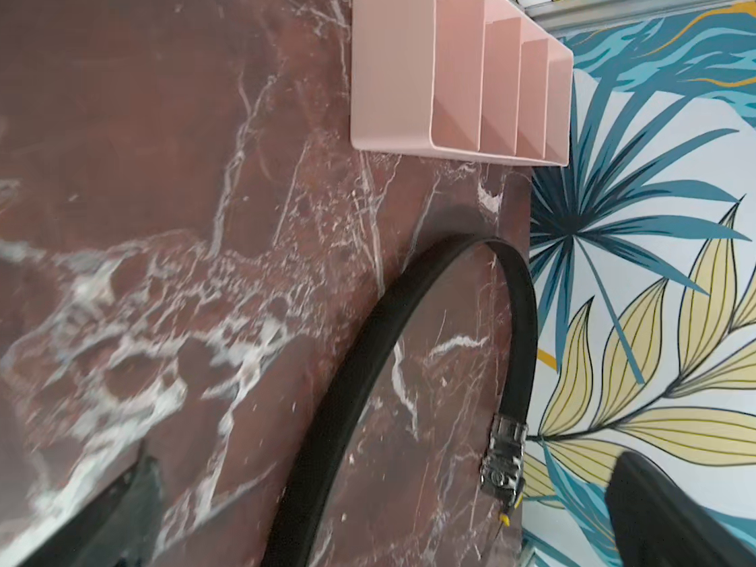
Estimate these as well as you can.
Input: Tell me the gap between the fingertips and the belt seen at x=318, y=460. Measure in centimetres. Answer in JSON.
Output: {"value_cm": 22.9}
